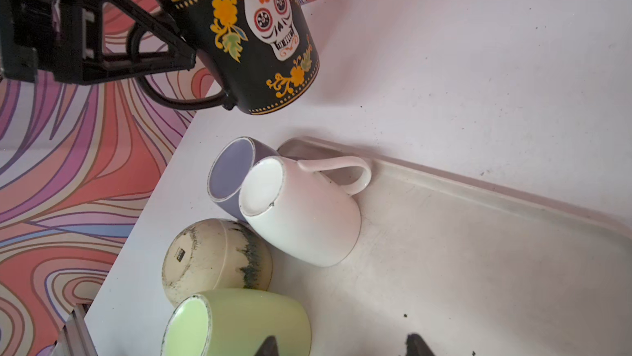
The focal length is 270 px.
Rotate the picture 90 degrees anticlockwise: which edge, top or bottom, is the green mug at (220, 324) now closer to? bottom
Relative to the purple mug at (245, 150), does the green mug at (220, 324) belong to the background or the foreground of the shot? the foreground
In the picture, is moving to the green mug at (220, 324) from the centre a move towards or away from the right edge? away from
